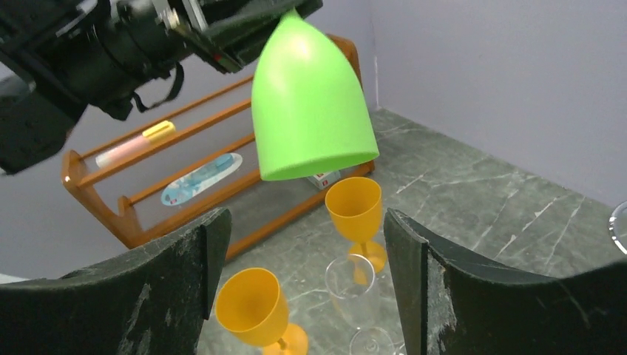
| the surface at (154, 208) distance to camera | 58.5 centimeters. |
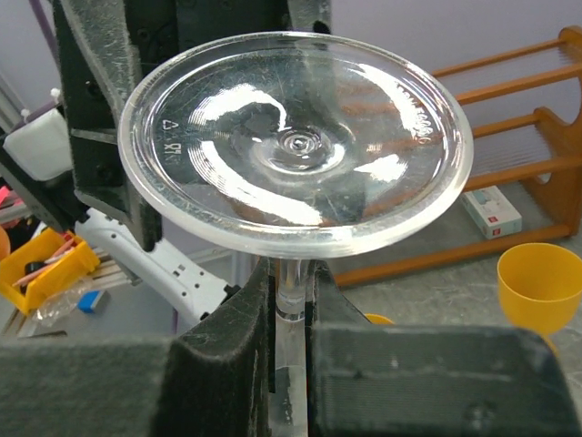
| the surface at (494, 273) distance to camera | 60.0 centimeters. |
